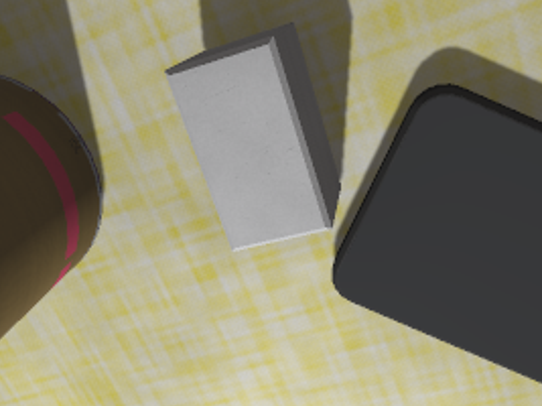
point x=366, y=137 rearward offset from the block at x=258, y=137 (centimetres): 3
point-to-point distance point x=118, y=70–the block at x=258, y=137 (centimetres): 6
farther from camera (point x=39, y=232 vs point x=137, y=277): point x=137, y=277
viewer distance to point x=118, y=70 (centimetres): 19
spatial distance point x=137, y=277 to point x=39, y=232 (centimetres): 6
